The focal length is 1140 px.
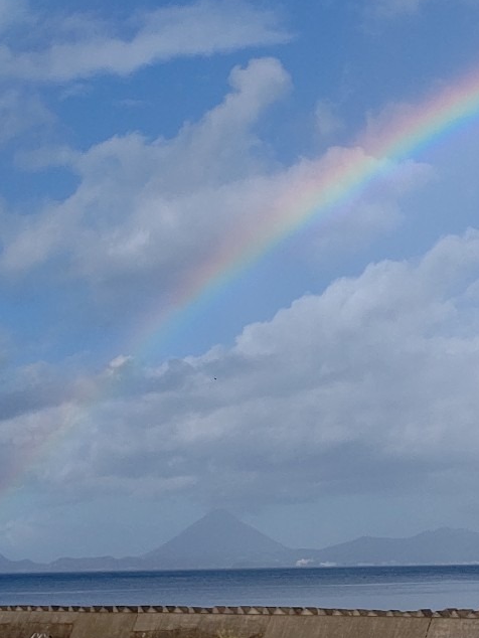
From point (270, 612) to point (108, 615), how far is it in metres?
9.00

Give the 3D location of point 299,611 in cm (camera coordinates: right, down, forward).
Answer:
(235, 1145, 4488)

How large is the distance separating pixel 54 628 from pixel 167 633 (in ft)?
22.8

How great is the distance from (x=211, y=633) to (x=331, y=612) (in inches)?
204

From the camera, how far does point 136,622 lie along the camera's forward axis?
161 feet

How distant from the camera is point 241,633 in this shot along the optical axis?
44.8 meters

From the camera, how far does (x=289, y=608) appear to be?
44752 mm

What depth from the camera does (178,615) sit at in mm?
48101

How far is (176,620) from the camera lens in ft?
157

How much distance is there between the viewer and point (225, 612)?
4668 cm

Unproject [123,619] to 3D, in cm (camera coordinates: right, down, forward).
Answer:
(-505, 1306, 4987)

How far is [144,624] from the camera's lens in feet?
160

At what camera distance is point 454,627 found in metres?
38.8

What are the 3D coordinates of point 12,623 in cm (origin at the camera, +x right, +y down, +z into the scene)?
(-1064, 1427, 5379)

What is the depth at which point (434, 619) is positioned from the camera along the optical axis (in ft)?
130

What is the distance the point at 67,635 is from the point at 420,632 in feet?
60.0
